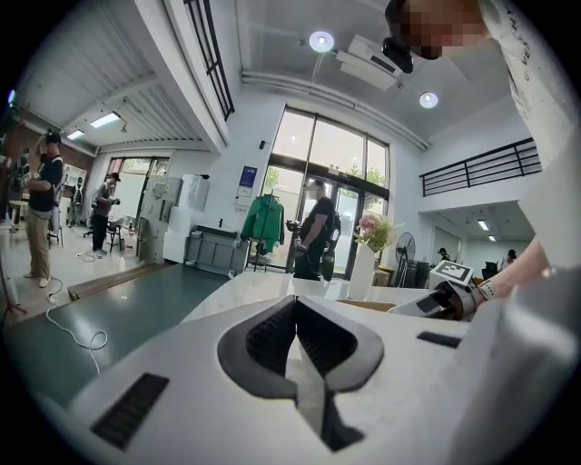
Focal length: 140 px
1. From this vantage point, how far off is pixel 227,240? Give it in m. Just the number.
2.14
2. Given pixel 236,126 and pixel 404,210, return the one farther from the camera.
pixel 404,210
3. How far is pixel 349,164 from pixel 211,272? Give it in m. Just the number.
3.94
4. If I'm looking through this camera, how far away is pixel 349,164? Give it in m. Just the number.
3.26
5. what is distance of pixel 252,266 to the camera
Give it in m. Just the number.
2.83
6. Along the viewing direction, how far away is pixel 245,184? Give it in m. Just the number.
2.61
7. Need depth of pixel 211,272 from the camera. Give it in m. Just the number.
2.03
